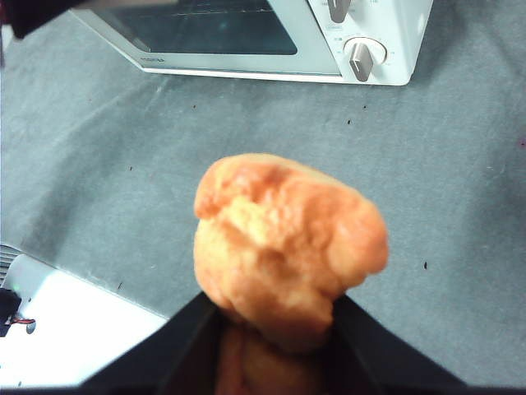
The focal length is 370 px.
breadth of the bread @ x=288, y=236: 4 cm
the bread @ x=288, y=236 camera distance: 8 cm
